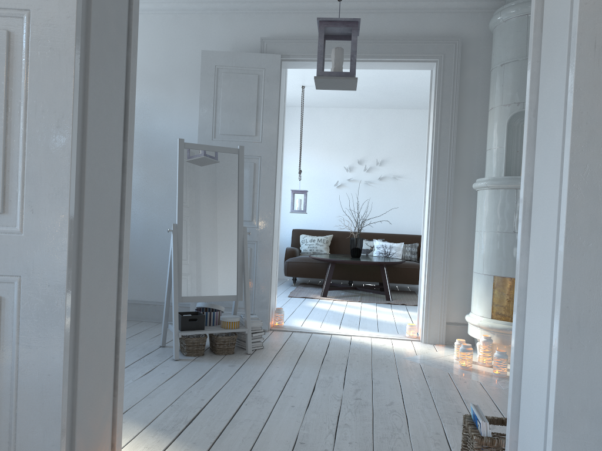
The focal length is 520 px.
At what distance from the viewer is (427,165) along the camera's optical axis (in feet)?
15.0

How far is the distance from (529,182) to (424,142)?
685 centimetres

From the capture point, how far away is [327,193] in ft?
27.6

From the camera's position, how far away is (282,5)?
172 inches

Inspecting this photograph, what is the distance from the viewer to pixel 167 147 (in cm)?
461

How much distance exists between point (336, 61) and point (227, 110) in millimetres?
1825

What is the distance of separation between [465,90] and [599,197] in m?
3.29

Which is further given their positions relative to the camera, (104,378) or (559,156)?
(104,378)

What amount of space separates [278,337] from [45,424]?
9.52ft

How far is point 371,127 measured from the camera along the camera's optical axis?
8297 mm

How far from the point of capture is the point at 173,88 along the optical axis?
15.1ft

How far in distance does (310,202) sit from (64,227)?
710 cm

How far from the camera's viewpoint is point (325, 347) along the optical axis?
3994 millimetres

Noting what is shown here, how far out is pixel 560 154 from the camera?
4.34 ft

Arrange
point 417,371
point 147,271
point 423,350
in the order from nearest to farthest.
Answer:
point 417,371 < point 423,350 < point 147,271

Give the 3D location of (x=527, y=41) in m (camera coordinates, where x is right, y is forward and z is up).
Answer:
(1.60, 3.68, 1.37)

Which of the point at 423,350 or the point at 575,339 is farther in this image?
the point at 423,350

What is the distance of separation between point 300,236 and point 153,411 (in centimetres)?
575

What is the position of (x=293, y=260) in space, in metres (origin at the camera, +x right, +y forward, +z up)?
(-0.11, 7.57, -0.37)

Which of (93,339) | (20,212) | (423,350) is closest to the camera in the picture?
(20,212)

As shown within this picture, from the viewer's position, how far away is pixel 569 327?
1.24m

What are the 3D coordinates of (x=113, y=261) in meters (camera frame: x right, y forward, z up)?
(-0.60, 1.68, -0.08)

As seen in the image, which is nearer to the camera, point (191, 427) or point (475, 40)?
point (191, 427)
